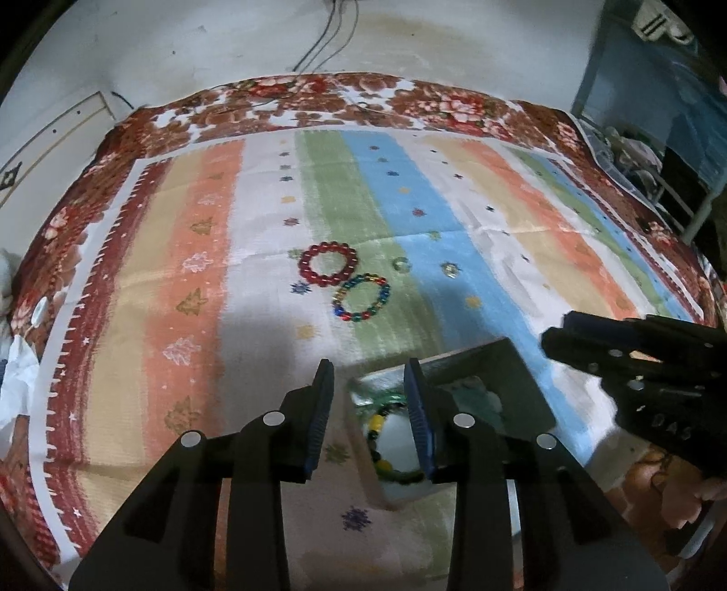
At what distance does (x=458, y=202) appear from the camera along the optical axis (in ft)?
1.471

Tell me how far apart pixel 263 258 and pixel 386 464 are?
0.871ft

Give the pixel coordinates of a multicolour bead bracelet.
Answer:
[362, 298]

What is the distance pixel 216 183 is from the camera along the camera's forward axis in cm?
41.6

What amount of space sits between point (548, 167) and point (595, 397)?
2.552ft

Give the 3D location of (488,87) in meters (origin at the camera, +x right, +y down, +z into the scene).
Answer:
(0.516, -0.918, 0.863)

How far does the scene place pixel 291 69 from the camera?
729mm

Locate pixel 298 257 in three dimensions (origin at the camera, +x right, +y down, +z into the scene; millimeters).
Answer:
(-86, -51, 331)

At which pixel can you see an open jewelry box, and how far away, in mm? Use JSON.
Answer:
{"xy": [509, 387], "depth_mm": 216}

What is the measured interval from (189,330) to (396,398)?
8.66 inches

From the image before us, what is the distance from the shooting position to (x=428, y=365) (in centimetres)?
20.3

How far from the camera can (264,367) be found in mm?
241

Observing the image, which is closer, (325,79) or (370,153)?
(370,153)

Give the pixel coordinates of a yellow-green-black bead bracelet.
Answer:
[386,455]

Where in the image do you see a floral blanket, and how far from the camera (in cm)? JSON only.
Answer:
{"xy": [455, 105], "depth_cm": 76.8}

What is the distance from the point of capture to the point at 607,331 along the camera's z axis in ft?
0.388

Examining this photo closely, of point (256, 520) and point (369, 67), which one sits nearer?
point (256, 520)

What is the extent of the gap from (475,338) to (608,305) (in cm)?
29.6

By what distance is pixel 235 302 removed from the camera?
281mm

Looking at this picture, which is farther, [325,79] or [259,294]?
[325,79]

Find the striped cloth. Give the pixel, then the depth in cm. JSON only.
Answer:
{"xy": [455, 218], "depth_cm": 41.6}

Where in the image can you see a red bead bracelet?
(328, 265)

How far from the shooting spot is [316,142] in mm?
539
